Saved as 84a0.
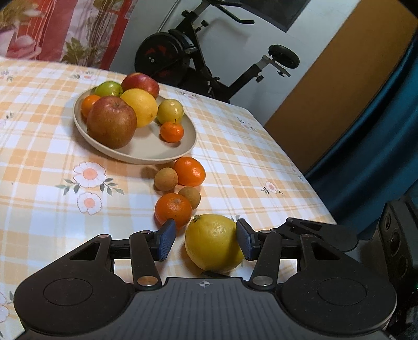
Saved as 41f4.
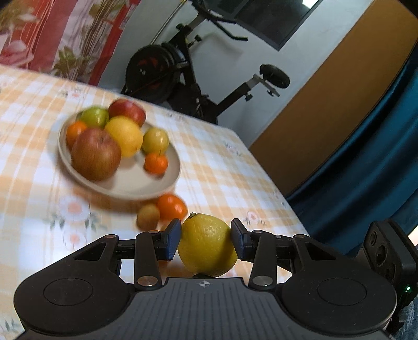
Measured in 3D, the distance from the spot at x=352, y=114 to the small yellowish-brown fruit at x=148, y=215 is 918 mm.
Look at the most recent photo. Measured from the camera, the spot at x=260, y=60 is 1199 mm away.
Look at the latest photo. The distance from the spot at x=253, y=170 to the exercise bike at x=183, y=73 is 1015 mm.
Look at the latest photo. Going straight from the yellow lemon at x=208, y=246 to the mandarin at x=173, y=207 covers 104 mm.
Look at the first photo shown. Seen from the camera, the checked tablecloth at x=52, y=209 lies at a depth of 143 mm.
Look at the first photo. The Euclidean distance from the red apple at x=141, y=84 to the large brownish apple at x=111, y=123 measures 119 mm.
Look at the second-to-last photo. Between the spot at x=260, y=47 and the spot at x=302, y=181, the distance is 1178 mm.
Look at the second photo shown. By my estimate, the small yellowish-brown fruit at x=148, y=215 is 218 mm from the camera.
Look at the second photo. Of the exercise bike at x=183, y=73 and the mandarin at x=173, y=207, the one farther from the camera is the exercise bike.
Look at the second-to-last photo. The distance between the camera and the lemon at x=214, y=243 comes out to 149 mm.
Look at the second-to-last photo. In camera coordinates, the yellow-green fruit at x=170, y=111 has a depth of 300 mm.
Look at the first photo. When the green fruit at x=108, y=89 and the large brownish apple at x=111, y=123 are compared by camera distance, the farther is the green fruit.
